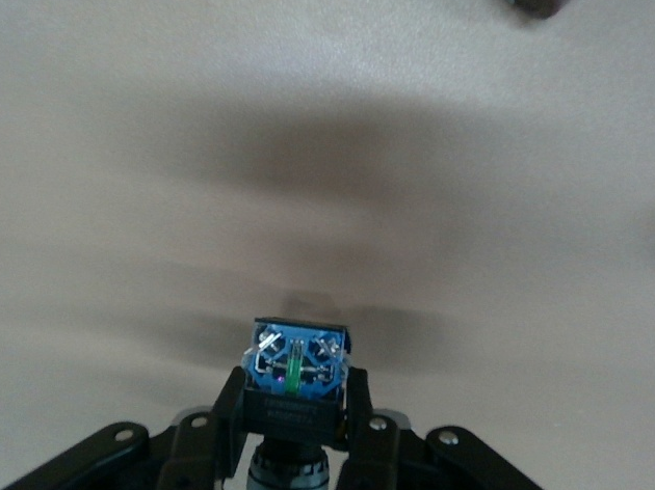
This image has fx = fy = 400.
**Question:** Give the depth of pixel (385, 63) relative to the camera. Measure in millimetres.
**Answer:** Relative to the camera, pixel (385, 63) sits at a depth of 140 mm.

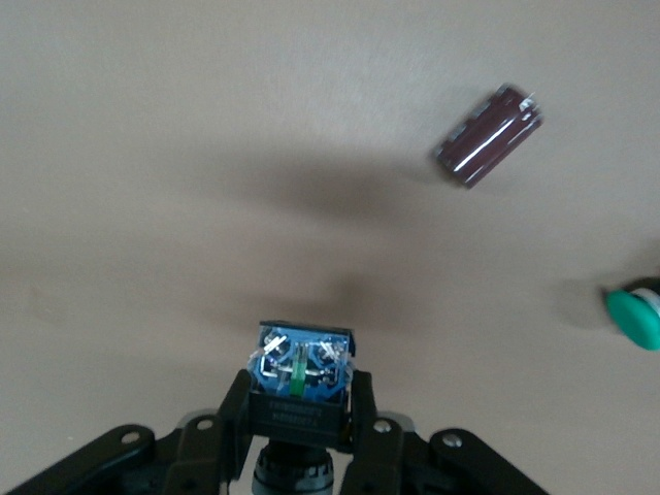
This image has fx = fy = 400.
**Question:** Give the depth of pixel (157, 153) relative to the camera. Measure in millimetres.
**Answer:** Relative to the camera, pixel (157, 153) sits at a depth of 248 mm.

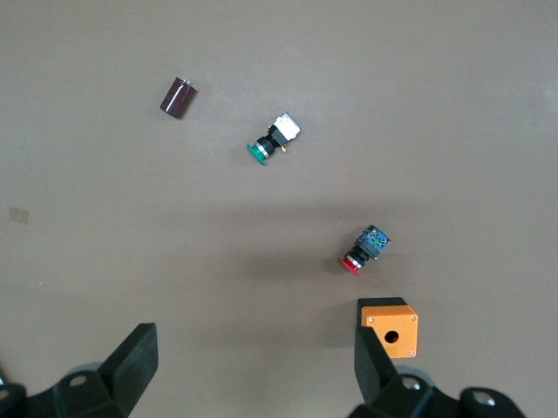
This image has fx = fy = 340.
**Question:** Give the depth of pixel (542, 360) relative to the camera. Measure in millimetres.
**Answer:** Relative to the camera, pixel (542, 360) sits at a depth of 585 mm.

